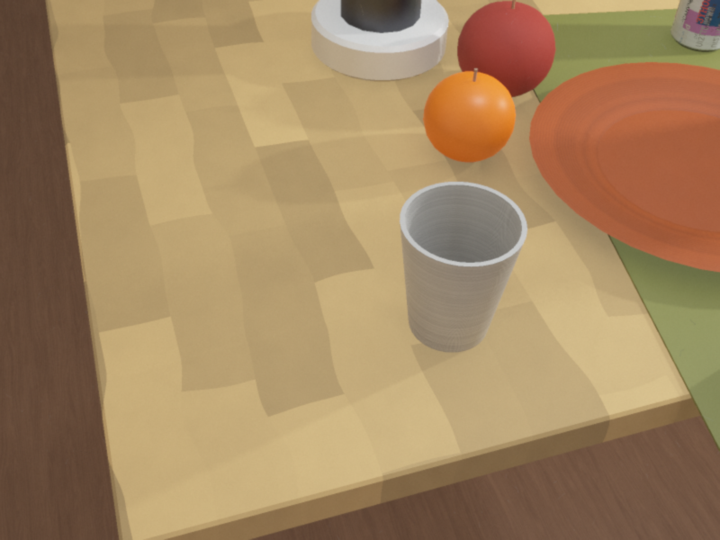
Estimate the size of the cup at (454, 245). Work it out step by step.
Real span: about 10.4 cm
Edges: (416, 338), (479, 185)
Span in the image = sqrt((479 - 416)^2 + (338 - 185)^2) = 165 px
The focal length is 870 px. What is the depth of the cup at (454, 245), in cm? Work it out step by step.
Distance = focal length * real span / span in the image = 870 * 10.4 / 165 = 54.8 cm
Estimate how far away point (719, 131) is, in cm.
71.8
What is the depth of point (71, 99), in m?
0.73
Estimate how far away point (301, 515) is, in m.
0.48
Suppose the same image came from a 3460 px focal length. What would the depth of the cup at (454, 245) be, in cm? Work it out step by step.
Distance = focal length * real span / span in the image = 3460 * 10.4 / 165 = 218.1 cm
